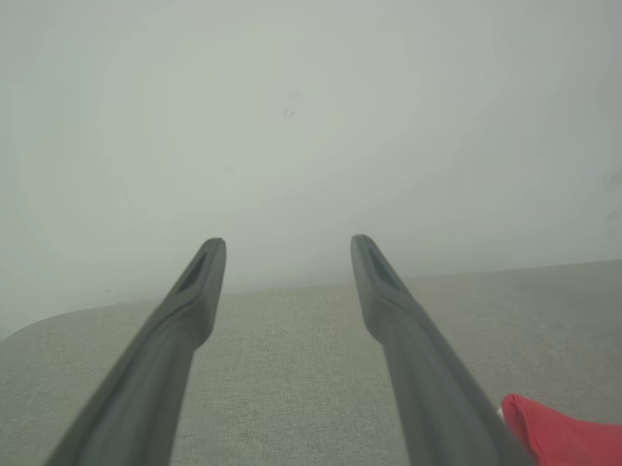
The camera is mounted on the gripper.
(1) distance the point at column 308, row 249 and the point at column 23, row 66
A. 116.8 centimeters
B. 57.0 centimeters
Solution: B.
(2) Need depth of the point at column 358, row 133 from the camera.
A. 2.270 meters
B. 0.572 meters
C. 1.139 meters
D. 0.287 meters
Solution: B.
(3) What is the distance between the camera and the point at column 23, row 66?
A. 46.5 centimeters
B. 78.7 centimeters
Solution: A.
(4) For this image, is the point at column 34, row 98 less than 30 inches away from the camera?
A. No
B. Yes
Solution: B.
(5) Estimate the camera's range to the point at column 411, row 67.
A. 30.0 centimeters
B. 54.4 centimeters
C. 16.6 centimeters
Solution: B.
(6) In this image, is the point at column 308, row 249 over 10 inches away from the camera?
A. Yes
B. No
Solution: A.
